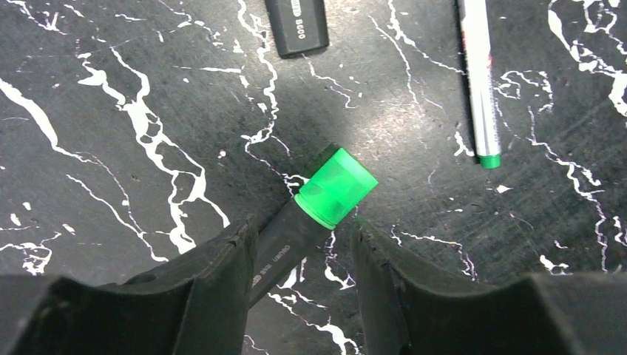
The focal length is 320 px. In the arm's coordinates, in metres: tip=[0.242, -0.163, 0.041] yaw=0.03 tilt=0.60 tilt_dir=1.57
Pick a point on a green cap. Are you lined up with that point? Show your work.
Green cap: pixel (336, 185)
Spot straight below the gripper: (302, 209)
Gap right in the picture ≈ 0.017 m
Gap up in the picture ≈ 0.013 m
Picture right, in the arm's axes = (cos(yaw), sin(yaw)) = (cos(0.03), sin(0.03)) = (1.000, 0.030)
Picture up, in the arm's axes = (-sin(yaw), cos(yaw)) = (-0.030, 1.000)
Move = gap right × picture right + gap up × picture up = 0.017 × (1.000, 0.030) + 0.013 × (-0.030, 1.000) = (0.017, 0.014) m
New position = tip + move = (0.242, -0.163) + (0.017, 0.014) = (0.259, -0.149) m
Distance to move = √(0.017² + 0.014²) = 0.022 m
Lined up (within 0.02 m)? 0.022 ≥ 0.02, so no
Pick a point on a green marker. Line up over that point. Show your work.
Green marker: pixel (285, 240)
Spot straight below the gripper: (302, 209)
Gap right in the picture ≈ -0.009 m
Gap up in the picture ≈ -0.019 m
Picture right, in the arm's axes = (cos(yaw), sin(yaw)) = (cos(0.03), sin(0.03)) = (1.000, 0.030)
Picture up, in the arm's axes = (-sin(yaw), cos(yaw)) = (-0.030, 1.000)
Move = gap right × picture right + gap up × picture up = -0.009 × (1.000, 0.030) + (-0.019) × (-0.030, 1.000) = (-0.008, -0.019) m
New position = tip + move = (0.242, -0.163) + (-0.008, -0.019) = (0.234, -0.182) m
Distance to move = √((-0.008)² + (-0.019)²) = 0.021 m
Lined up before moving (within 0.02 m)? 0.021 ≥ 0.02, so no
